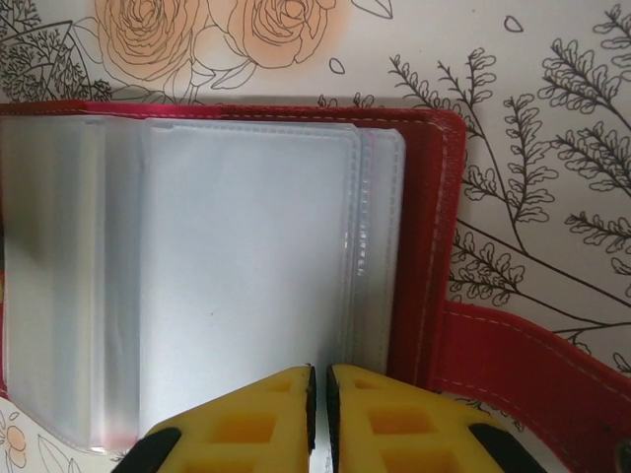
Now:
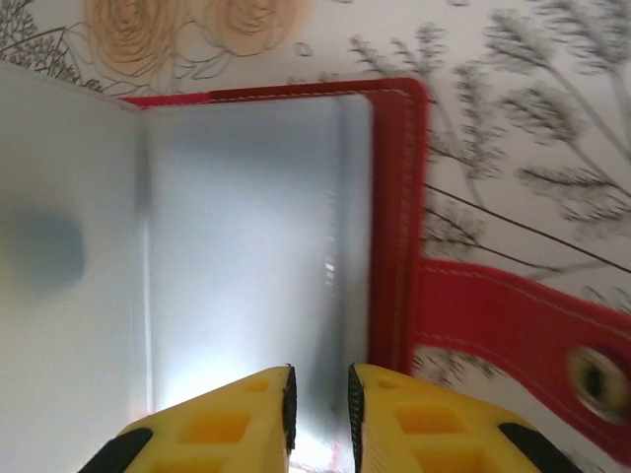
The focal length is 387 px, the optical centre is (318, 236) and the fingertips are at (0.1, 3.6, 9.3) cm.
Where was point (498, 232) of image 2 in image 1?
[540, 279]
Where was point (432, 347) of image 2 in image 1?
[453, 394]
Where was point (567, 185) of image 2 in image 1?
[621, 237]
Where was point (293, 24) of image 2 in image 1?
[327, 37]
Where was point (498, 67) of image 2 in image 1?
[554, 103]
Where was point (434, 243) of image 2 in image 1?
[469, 286]
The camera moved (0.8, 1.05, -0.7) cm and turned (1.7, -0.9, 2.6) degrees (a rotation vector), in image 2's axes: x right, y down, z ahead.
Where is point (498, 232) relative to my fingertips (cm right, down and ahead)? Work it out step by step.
In image 1: (540, 279)
Lens distortion: small
Without the rotation = (540, 279) rotated by (-1.7, 0.9, -2.6) degrees = (551, 281)
Parallax in x = 551 - 498 = 53 px
Pixels from centre = 551 - 318 = 233 px
Depth = (focal length * move right - pixels from centre * move ahead) / parallax = (387 * 0.8 - 233 * (-0.7)) / 53 = (309.6 - (-163.1)) / 53 = 472.7 / 53 = 8.9 cm
Right of the camera = (x - centre x) * depth / focal length = (498 - 318) * 8.9 / 387 = 4.1 cm
Down from the camera = (y - centre y) * depth / focal length = (232 - 236) * 8.9 / 387 = -0.1 cm
Offset = (right, down, depth) - fingertips = (4.1, -0.1, 8.9) - (0.1, 3.6, 9.3) = (4.0, -3.7, -0.4) cm
Between the fingers? no
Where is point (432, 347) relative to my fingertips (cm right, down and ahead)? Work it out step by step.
In image 1: (453, 394)
Lens distortion: small
Without the rotation = (453, 394) rotated by (-1.7, 0.9, -2.6) degrees = (469, 402)
Parallax in y = 402 - 347 = 55 px
Pixels from centre = 402 - 236 = 166 px
Depth = (focal length * move down - pixels from centre * move ahead) / parallax = (387 * 1.05 - 166 * (-0.7)) / 55 = (406.35 - (-116.2)) / 55 = 522.55 / 55 = 9.5 cm
Right of the camera = (x - centre x) * depth / focal length = (432 - 318) * 9.5 / 387 = 2.8 cm
Down from the camera = (y - centre y) * depth / focal length = (347 - 236) * 9.5 / 387 = 2.7 cm
Offset = (right, down, depth) - fingertips = (2.8, 2.7, 9.5) - (0.1, 3.6, 9.3) = (2.7, -0.9, 0.2) cm
Between the fingers? maybe
